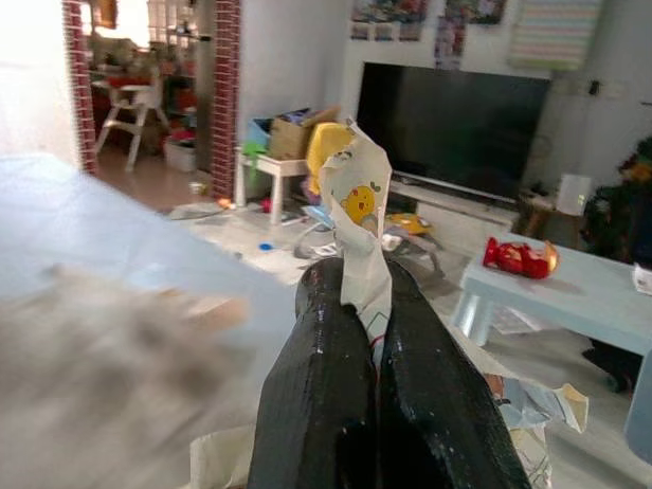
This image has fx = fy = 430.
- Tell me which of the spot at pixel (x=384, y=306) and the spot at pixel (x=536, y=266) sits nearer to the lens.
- The spot at pixel (x=384, y=306)
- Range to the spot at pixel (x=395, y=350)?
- 6.2 cm
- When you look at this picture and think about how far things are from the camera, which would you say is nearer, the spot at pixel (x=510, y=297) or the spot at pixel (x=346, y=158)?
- The spot at pixel (x=346, y=158)
